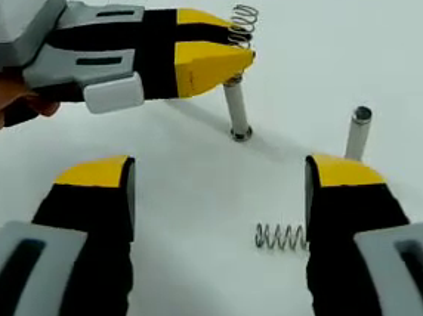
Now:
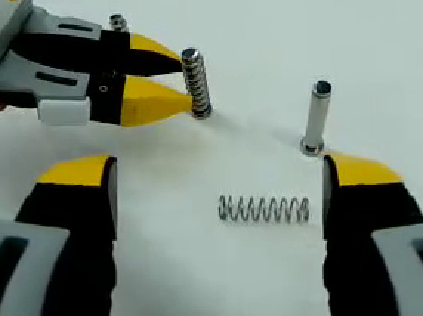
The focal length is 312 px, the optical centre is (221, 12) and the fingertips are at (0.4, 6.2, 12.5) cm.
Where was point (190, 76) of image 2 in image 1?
[228, 99]
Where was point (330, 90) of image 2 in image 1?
[370, 116]
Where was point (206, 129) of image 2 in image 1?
[245, 153]
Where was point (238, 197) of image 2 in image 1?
[276, 225]
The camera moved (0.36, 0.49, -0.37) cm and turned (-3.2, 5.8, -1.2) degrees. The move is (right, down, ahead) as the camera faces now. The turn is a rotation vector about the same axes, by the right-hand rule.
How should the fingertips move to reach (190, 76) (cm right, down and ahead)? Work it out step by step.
Match in image 1: (228, 99)
Lens distortion: small
With the camera's turn undone = (228, 99) rotated by (3.2, -5.8, 1.2) degrees = (195, 81)
Disparity in x = 195 - 190 = 5 px, too small to triangulate
Depth by eye ≈ 21.0 cm
Right of the camera = (x - centre x) × depth / focal length = (190 - 221) × 21.0 / 312 = -2.1 cm
Down from the camera = (y - centre y) × depth / focal length = (76 - 12) × 21.0 / 312 = 4.3 cm
From the fingertips = (right, down, depth) - fingertips = (-2.1, 4.3, 21.0) - (0.4, 6.2, 12.5) = (-2.5, -1.9, 8.5) cm
Between the fingers? no
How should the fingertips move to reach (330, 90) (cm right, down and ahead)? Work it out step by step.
Match in image 1: (370, 116)
Lens distortion: too large to triangulate
Depth by eye ≈ 16.1 cm
Right of the camera ≈ 6.0 cm
Down from the camera ≈ 4.3 cm
From the fingertips = (right, down, depth) - fingertips = (6.0, 4.3, 16.1) - (0.4, 6.2, 12.5) = (5.6, -1.9, 3.6) cm
Between the fingers? no
